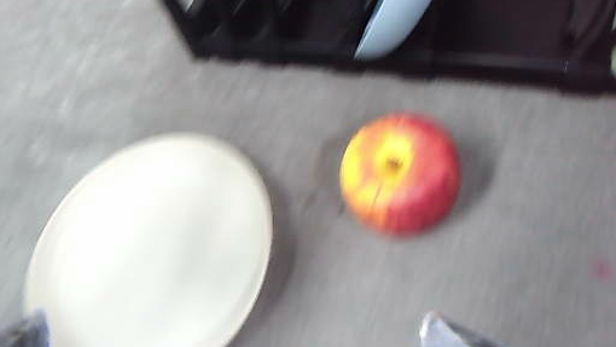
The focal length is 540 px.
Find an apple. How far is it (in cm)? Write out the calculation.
Position in the image: (401, 173)
Edges: (340, 174), (459, 174)
Size in the image = 459 - 340 = 119 px
Real size ≈ 6.9 cm
Depth = focal length · real size / size in the image = 540 · 6.9 / 119 = 31.3 cm
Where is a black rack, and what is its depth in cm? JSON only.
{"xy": [527, 18], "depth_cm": 40.3}
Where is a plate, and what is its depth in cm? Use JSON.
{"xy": [146, 273], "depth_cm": 42.3}
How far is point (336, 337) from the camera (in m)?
0.35
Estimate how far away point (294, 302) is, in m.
0.37
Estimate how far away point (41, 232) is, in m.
0.48
